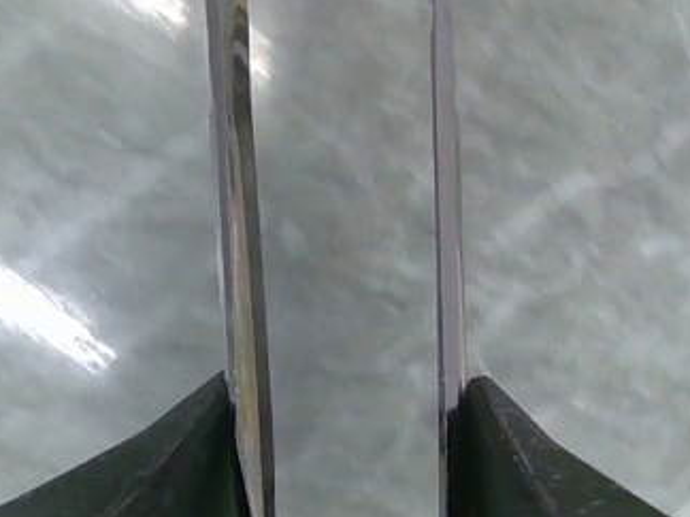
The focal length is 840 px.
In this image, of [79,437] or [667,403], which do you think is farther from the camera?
[667,403]

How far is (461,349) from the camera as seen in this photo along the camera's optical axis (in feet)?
0.96

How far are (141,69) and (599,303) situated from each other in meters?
0.18

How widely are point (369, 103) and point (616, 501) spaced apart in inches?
8.01

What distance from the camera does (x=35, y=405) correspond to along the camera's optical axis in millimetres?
272

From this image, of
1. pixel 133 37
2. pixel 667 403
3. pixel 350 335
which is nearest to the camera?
pixel 133 37

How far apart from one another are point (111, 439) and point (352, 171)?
119mm

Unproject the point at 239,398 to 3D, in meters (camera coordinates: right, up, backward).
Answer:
(-0.036, -0.048, -0.286)

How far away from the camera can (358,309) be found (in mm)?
286

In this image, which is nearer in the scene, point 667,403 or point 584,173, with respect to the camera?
point 584,173

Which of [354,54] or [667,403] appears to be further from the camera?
[667,403]

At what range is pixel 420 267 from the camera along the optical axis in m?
0.29

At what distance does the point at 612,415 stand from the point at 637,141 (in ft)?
0.34

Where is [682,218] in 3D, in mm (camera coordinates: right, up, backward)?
(126, 15, -304)

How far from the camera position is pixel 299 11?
265mm

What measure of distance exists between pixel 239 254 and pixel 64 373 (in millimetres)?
68

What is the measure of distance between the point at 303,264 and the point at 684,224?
0.14 metres

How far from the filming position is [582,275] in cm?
30.0

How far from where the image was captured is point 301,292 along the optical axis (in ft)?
0.92

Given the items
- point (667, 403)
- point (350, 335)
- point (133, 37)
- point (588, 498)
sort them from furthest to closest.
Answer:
point (667, 403) → point (350, 335) → point (133, 37) → point (588, 498)

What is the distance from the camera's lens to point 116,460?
0.10 meters

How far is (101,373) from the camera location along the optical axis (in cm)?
27.4

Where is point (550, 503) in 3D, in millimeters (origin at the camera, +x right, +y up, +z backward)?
(22, -26, -85)
